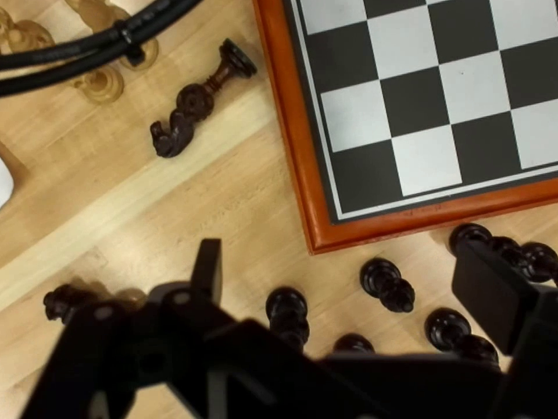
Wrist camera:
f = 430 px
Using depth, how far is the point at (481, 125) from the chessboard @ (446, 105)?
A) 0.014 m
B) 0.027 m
B
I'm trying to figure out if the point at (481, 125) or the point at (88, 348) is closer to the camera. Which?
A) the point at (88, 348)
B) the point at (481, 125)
A
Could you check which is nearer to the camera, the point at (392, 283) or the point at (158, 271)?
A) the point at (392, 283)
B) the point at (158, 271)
A
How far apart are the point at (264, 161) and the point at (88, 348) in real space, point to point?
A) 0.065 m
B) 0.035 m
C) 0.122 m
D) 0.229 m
D
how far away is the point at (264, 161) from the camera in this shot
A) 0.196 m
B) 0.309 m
B
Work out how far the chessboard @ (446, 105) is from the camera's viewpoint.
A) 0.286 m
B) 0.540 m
A
